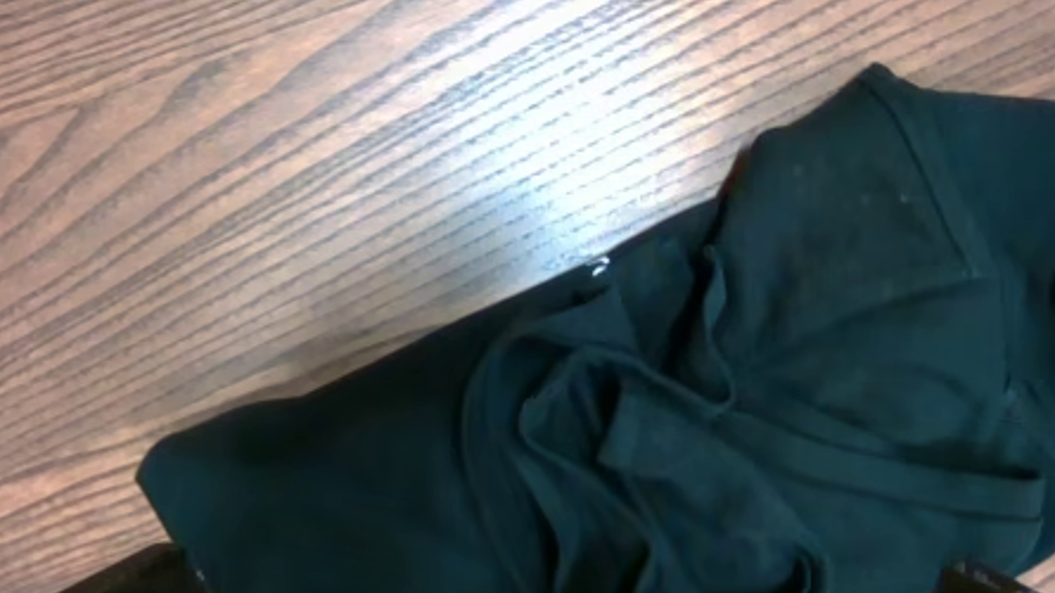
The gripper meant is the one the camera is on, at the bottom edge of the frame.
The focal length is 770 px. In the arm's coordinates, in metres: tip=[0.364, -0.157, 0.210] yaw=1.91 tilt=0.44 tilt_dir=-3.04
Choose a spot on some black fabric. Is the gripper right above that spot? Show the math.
Black fabric: at (525, 537)
Where the gripper would land: (507, 400)
Error right in the image ≈ 0.006 m
Error up in the image ≈ -0.047 m
Image right, in the arm's axes = (cos(yaw), sin(yaw)) = (cos(1.91), sin(1.91)) = (-0.333, 0.943)
Image up, in the arm's axes = (-sin(yaw), cos(yaw)) = (-0.943, -0.333)
Move = error right × image right + error up × image up = 0.006 × (-0.333, 0.943) + (-0.047) × (-0.943, -0.333) = (0.042, 0.021) m
Target = tip + move = (0.364, -0.157) + (0.042, 0.021) = (0.406, -0.136) m
Length of the move = √(0.042² + 0.021²) = 0.047 m
Lined up (within 0.02 m)? 0.047 ≥ 0.02, so no
